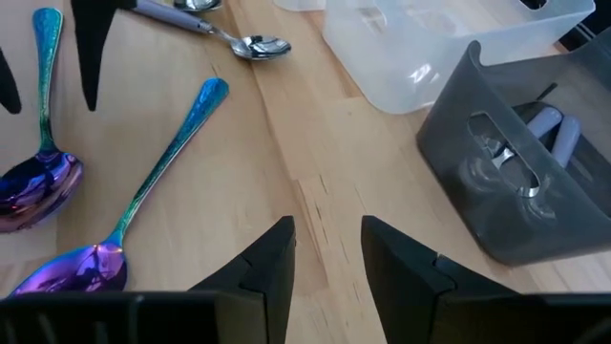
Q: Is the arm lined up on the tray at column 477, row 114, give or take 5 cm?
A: No
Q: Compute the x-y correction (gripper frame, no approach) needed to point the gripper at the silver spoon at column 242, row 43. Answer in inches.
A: left: 2.4, up: 2.6
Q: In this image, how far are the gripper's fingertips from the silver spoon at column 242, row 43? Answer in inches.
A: 8.1
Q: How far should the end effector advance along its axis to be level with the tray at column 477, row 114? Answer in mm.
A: 93
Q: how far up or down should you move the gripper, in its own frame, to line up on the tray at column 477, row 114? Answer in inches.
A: up: 0.9
